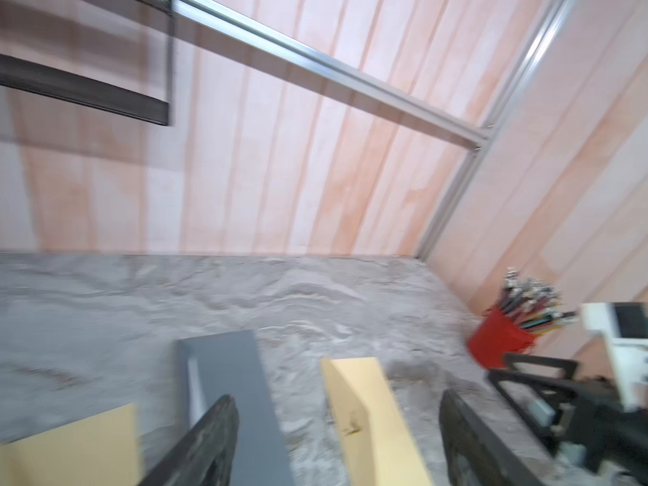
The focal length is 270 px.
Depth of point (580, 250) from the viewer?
56.0 cm
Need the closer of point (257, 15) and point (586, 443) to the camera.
point (586, 443)
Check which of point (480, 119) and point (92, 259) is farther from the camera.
point (480, 119)
